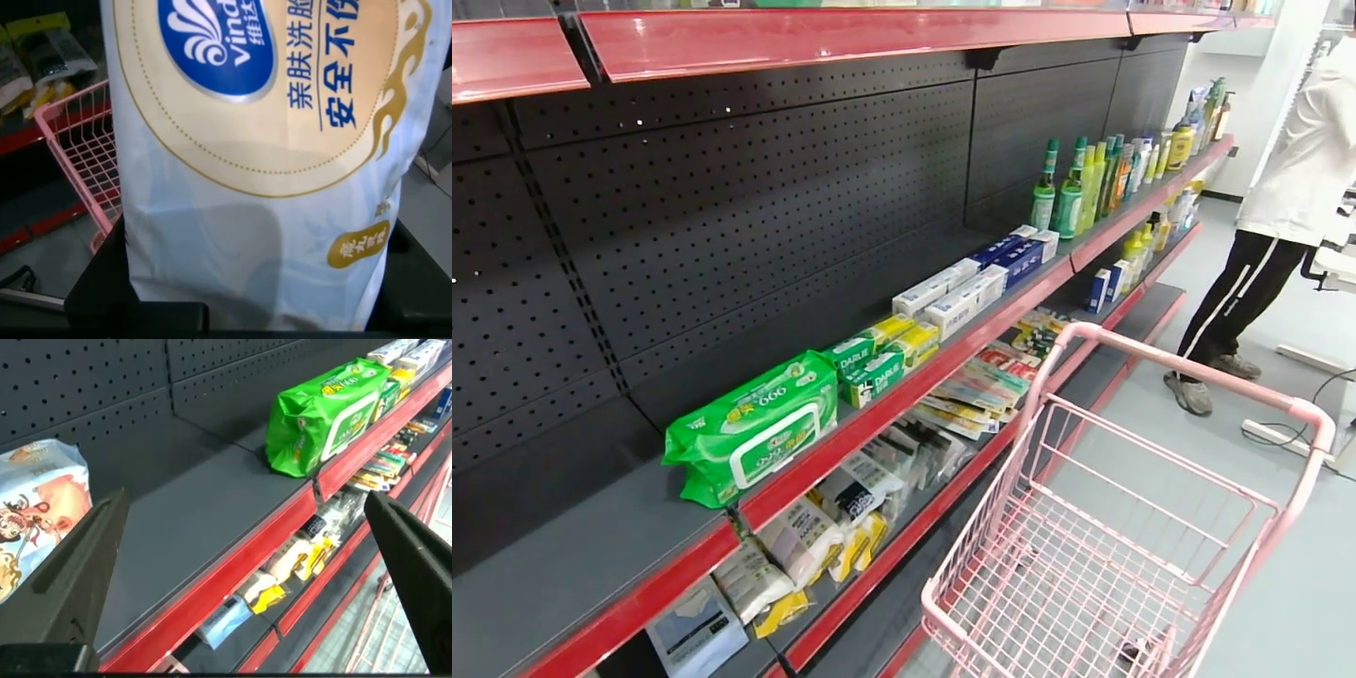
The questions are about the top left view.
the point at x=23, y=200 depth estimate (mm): 1051
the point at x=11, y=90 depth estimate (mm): 745
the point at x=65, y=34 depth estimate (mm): 832
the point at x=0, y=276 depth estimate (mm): 1016
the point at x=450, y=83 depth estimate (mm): 2148
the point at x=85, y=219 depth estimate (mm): 1145
